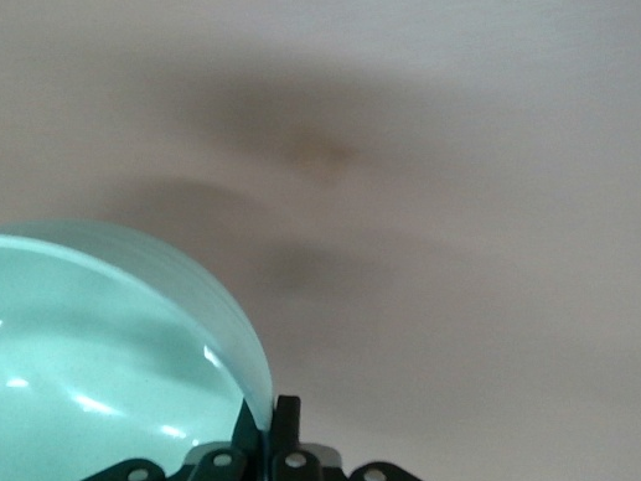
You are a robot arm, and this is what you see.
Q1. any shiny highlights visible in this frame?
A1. Yes, a few bright spots.

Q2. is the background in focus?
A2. No, the background surface is blurry with soft dark smudges.

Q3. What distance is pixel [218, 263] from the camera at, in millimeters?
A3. 267 millimeters

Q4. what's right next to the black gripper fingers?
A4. The rim of a pale teal, bowl-like object is at the black gripper fingers.

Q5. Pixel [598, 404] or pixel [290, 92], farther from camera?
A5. Pixel [598, 404]

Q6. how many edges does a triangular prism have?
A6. 9 edges

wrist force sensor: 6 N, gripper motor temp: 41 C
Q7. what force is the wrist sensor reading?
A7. The wrist force sensor reads 6 N.

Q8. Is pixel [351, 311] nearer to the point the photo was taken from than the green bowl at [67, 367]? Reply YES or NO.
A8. NO

